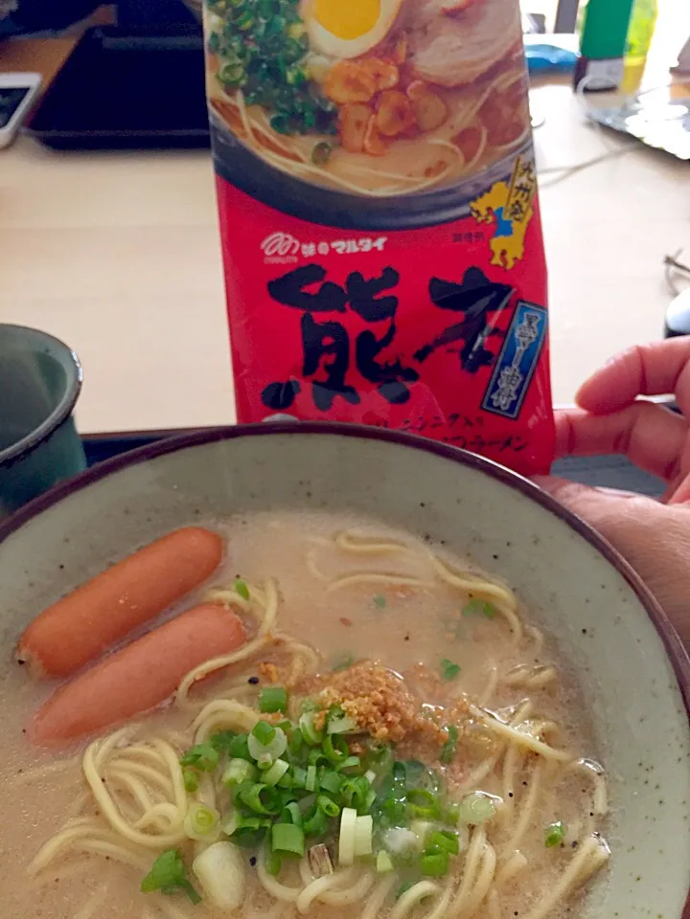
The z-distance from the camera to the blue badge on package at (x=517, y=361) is 0.424 metres.
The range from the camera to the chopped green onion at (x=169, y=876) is 0.341 metres.
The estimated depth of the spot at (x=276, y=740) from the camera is 0.363 metres.
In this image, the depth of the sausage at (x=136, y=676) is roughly 0.378 metres.
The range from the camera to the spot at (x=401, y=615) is 0.407 metres.
